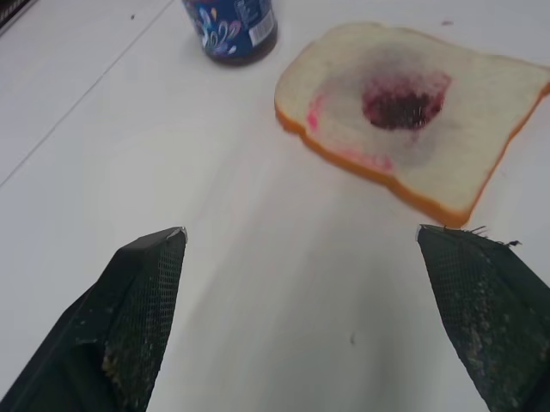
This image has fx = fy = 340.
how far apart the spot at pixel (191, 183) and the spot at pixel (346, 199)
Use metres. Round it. About 0.09 metres, straight-line.
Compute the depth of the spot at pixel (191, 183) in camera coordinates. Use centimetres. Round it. I'd estimate 21 centimetres.
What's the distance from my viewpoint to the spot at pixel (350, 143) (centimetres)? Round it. I'd estimate 18 centimetres.
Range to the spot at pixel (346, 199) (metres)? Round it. It's 0.18 metres away.
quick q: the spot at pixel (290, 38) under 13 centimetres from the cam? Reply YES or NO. NO
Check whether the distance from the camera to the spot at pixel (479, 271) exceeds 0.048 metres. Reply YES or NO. YES
